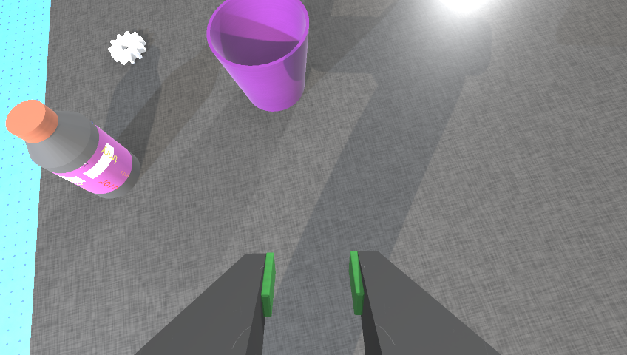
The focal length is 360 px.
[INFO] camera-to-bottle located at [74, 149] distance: 28.8 cm
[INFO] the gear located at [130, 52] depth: 41.6 cm
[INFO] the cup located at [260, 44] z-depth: 37.7 cm
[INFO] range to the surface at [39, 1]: 180.8 cm
